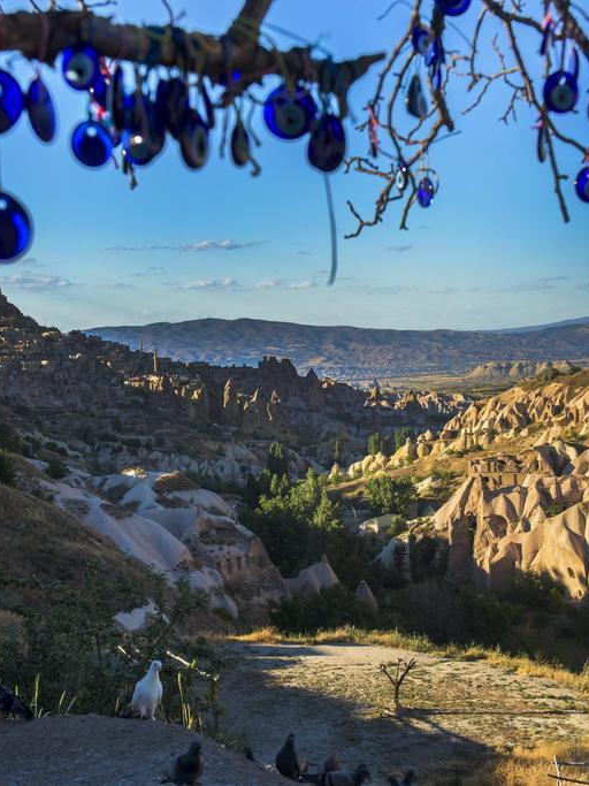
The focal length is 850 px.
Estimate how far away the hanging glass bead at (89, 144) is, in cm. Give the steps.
Opposite edges: (90, 119), (90, 168)
Real size ≈ 13.2 cm
Apparent size = 168 − 119 = 49 px
Depth = focal length × real size / apparent size = 850 × 13.2 / 49 = 229.0 cm
